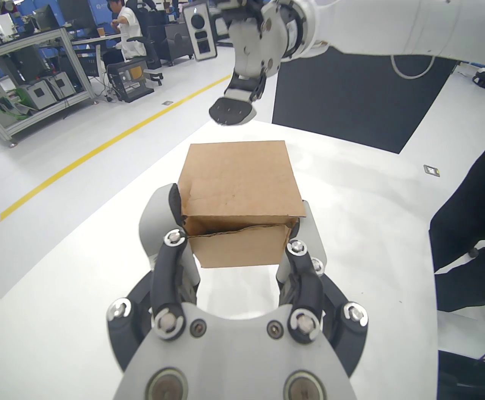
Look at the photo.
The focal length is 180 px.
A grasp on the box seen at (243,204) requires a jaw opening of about 7 cm.
